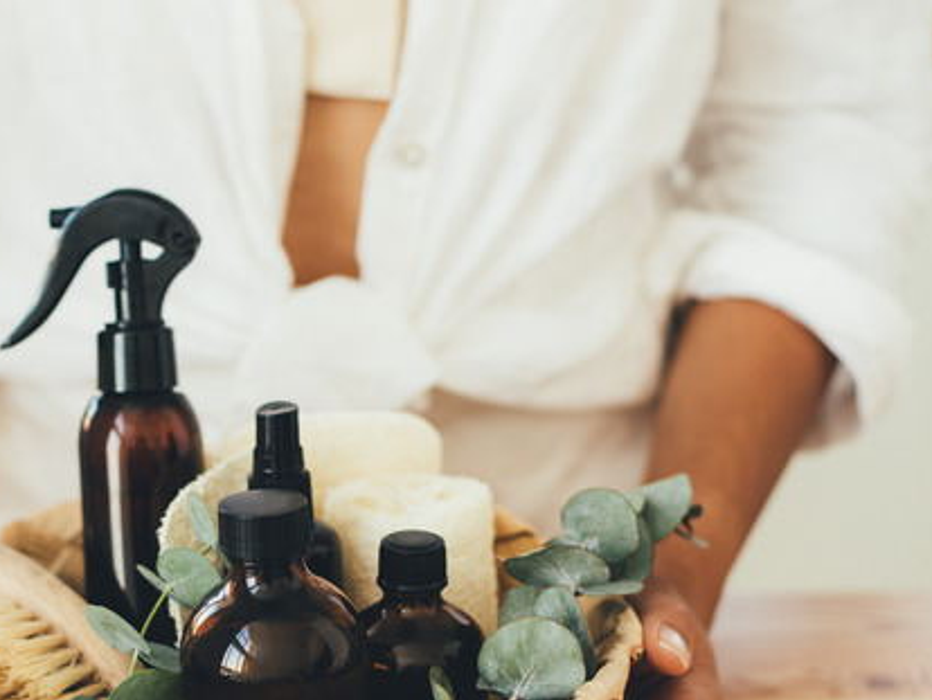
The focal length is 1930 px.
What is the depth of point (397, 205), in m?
0.982
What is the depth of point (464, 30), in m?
0.959
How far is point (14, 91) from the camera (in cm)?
101.8
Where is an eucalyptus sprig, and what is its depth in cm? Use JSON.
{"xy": [552, 613], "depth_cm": 72.2}
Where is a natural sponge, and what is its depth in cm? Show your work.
Location: (354, 446)
Opposite edges: (217, 451), (440, 444)
Size in pixels = √((440 − 217)² + (451 − 444)²) = 223 px
Real size ≈ 9.2 cm
Distance = focal length × real size / size in pixels = 1930 × 9.2 / 223 = 79.6 cm
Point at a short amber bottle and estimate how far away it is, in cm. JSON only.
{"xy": [271, 642], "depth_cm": 66.5}
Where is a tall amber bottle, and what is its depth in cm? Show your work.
Location: (129, 392)
Opposite edges: (124, 190), (133, 622)
Size in pixels = √((133 − 124)² + (622 − 190)²) = 432 px
Real size ≈ 17.3 cm
Distance = focal length × real size / size in pixels = 1930 × 17.3 / 432 = 77.3 cm
